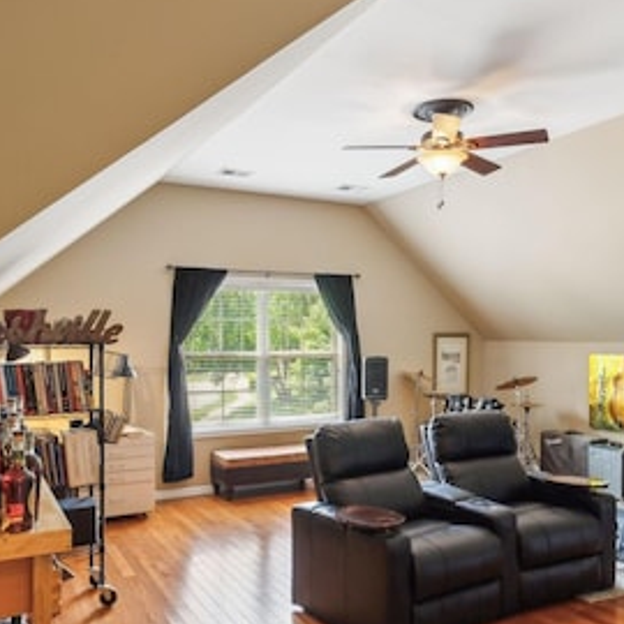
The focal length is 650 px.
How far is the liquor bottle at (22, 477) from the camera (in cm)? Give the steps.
Opposite edges: (22, 434), (17, 532)
Actual span ≈ 29.4 cm
Apparent span = √((22 − 17)² + (532 − 434)²) = 98 px
Distance from the camera = focal length × actual span ÷ apparent span = 650 × 29.4 ÷ 98 = 195.0 cm
